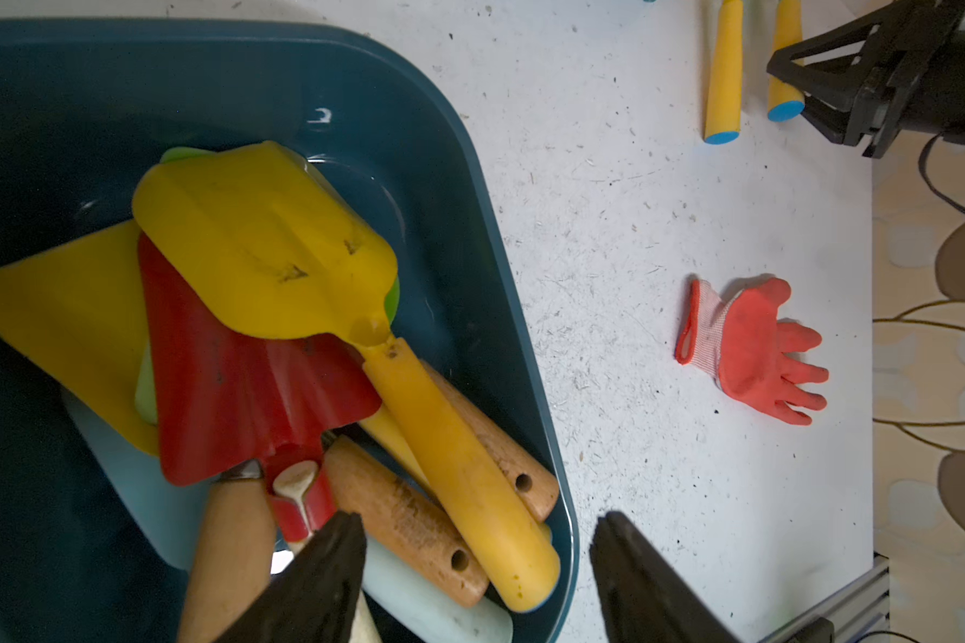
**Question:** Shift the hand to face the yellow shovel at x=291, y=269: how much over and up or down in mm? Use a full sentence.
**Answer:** Along its own axes, the gripper should go toward the yellow shovel at x=291, y=269 by 64 mm to the left and 48 mm up.

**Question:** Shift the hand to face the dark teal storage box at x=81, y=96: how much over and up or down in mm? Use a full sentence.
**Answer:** Along its own axes, the gripper should go toward the dark teal storage box by 117 mm to the left and 96 mm up.

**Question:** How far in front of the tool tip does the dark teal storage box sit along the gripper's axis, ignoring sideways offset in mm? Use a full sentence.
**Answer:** Looking down the gripper's axis, the fingertips are behind the dark teal storage box by 61 mm.

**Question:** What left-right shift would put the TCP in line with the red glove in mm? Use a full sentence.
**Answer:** For the fingers to line up with the red glove, the hand should shift 232 mm to the right.

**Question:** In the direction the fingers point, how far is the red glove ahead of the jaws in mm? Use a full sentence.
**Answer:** Counting only the direction the gripper points, the red glove is ahead of the jaw tips by 223 mm.

